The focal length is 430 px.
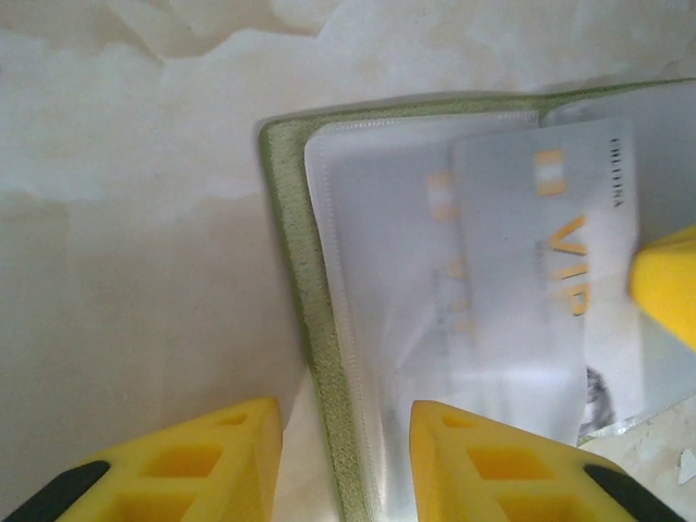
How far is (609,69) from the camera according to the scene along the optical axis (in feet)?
0.44

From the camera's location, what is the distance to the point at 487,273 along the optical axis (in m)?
0.11

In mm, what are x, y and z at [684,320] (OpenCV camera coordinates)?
(85, 14, 105)

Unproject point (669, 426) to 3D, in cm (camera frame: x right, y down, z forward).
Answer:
(11.8, 5.8, 15.1)

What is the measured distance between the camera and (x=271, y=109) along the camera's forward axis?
0.305ft

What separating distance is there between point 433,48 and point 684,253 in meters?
0.08

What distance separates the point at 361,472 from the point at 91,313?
2.76 inches

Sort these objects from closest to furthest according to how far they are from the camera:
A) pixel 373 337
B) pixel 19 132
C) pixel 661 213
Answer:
pixel 19 132
pixel 373 337
pixel 661 213

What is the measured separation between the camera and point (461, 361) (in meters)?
0.11

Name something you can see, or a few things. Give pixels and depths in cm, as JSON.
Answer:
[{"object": "card holder", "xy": [375, 283], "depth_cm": 10.1}]

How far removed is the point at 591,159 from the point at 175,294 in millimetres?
112

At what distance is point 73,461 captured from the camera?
0.08 metres

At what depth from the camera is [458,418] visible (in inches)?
3.18

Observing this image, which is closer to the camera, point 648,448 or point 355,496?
point 355,496

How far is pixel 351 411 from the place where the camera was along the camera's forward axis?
102 mm

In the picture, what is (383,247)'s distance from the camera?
0.332ft

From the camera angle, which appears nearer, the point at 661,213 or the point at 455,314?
the point at 455,314

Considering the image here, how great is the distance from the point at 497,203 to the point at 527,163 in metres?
0.01
